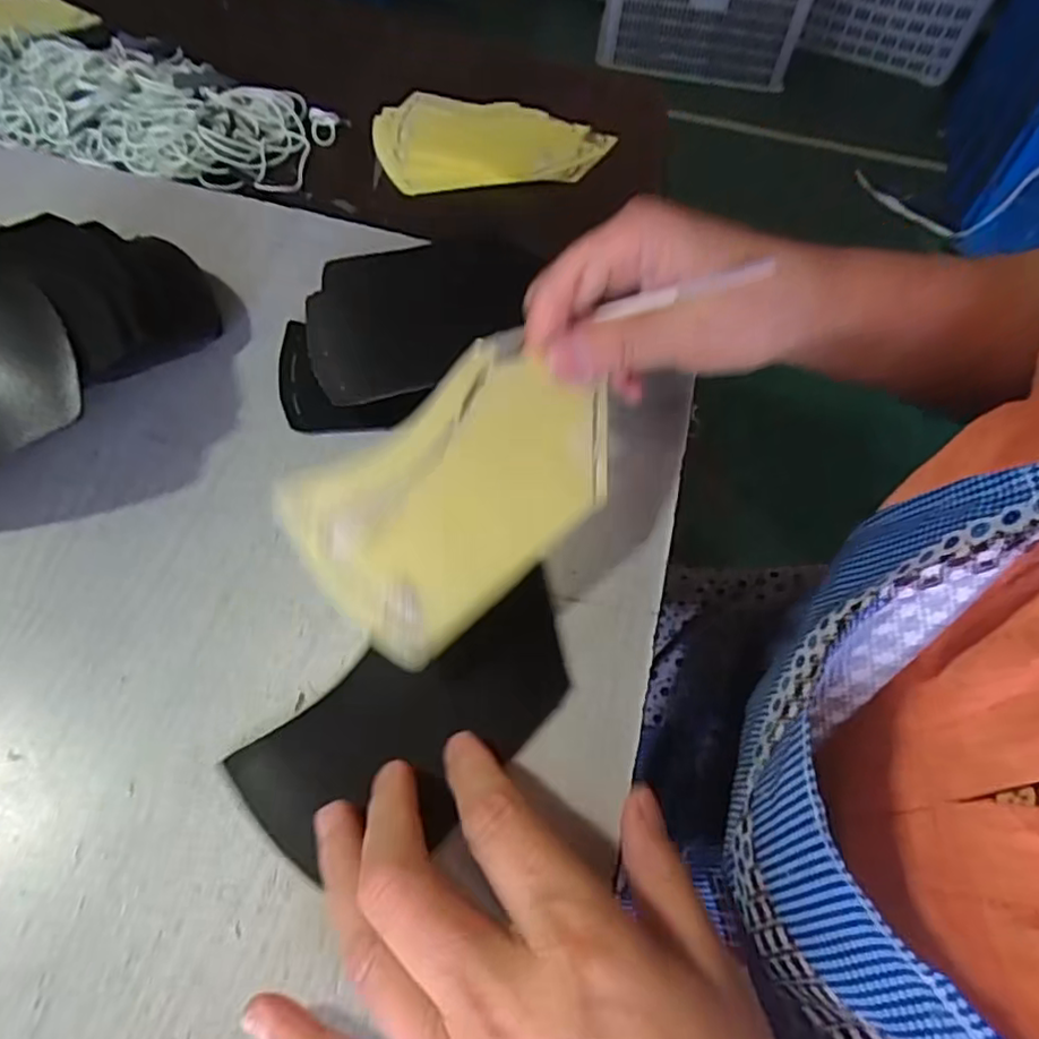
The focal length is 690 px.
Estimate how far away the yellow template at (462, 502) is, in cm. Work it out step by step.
Edge pixels: (323, 592), (603, 391)
Real size ≈ 12.8 cm
Apparent size = sqrt((603 - 323)^2 + (592 - 391)^2) = 345 px
Depth = focal length * real size / apparent size = 690 * 12.8 / 345 = 25.6 cm
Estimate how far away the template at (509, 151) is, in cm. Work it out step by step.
Edge pixels: (376, 159), (617, 137)
Real size ≈ 17.5 cm
Apparent size = sqrt((617 - 376)^2 + (159 - 137)^2) = 242 px
Depth = focal length * real size / apparent size = 690 * 17.5 / 242 = 49.9 cm
